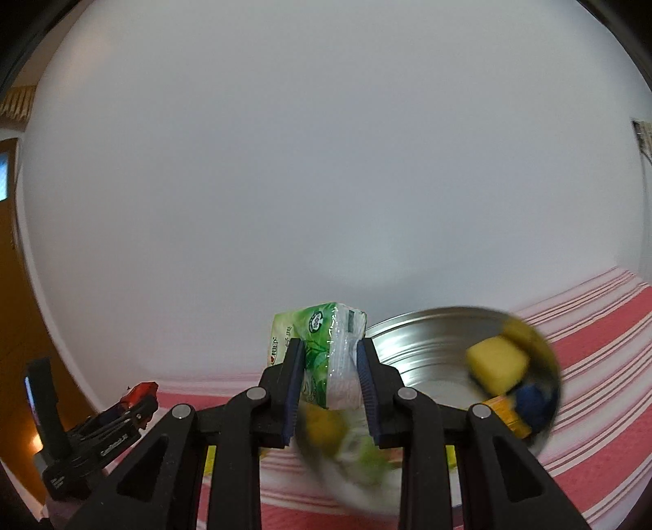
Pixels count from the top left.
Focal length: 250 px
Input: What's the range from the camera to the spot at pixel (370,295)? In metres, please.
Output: 0.411 metres
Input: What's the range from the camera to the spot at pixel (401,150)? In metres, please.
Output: 0.308 metres
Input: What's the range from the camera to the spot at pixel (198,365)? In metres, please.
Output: 0.552 metres
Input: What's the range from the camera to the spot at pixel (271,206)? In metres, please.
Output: 0.375 metres
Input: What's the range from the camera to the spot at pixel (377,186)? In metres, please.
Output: 0.338 metres
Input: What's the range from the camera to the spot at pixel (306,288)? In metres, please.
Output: 0.425 metres
